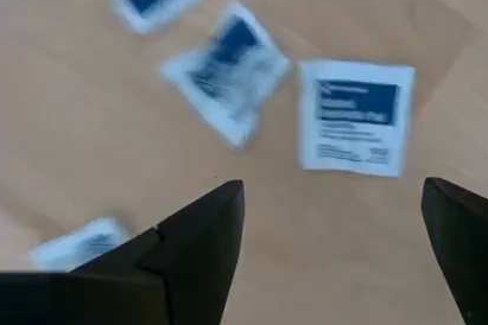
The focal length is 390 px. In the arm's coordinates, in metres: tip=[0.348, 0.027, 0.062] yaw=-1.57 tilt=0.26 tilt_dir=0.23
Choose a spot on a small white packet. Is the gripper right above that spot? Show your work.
Small white packet: at (355, 103)
Spot straight below the gripper: (327, 154)
Gap right in the image ≈ 0.012 m
Gap up in the image ≈ 0.023 m
Image right, in the arm's axes = (cos(yaw), sin(yaw)) = (cos(-1.57), sin(-1.57)) = (0.001, -1.000)
Image up, in the arm's axes = (-sin(yaw), cos(yaw)) = (1.000, 0.001)
Move = gap right * image right + gap up * image up = 0.012 * (0.001, -1.000) + 0.023 * (1.000, 0.001) = (0.023, -0.012) m
Target = tip + move = (0.348, 0.027) + (0.023, -0.012) = (0.371, 0.015) m
Distance to move = sqrt(0.023^2 + (-0.012)^2) = 0.026 m
Lined up (within 0.02 m)? 0.026 >= 0.02, so no
